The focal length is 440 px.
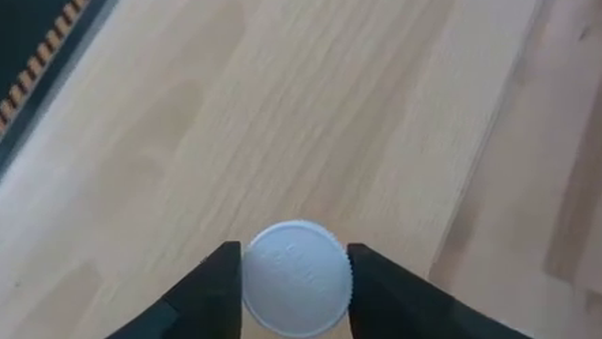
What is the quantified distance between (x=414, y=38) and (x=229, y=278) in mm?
146

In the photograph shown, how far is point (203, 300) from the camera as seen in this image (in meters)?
0.072

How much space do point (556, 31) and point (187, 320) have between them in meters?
0.369

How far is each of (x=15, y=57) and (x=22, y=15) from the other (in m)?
0.214

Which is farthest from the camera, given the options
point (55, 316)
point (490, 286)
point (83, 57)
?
point (490, 286)

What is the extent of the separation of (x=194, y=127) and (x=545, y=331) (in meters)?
0.239

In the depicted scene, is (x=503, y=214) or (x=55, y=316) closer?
(x=55, y=316)

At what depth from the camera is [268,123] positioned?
7.39 inches

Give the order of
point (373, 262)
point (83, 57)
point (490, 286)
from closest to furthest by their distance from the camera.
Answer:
point (373, 262)
point (83, 57)
point (490, 286)

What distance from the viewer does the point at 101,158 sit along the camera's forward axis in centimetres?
19.5

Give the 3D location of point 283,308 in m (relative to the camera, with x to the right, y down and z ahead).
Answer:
(-0.004, 0.031, 0.096)

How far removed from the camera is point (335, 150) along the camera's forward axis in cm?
17.8

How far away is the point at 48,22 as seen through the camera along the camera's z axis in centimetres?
171.5

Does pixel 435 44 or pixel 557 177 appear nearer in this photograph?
pixel 435 44

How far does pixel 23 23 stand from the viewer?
5.700 ft

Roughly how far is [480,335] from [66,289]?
168 mm

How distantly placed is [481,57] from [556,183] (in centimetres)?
16.4

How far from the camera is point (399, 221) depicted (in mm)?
164

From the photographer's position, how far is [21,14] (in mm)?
1761

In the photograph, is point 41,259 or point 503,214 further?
point 503,214

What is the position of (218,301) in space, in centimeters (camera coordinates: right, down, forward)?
(-1.4, 2.2, 7.3)

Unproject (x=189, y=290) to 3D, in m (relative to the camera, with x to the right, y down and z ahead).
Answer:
(-0.020, 0.021, 0.076)

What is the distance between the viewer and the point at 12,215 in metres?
0.192
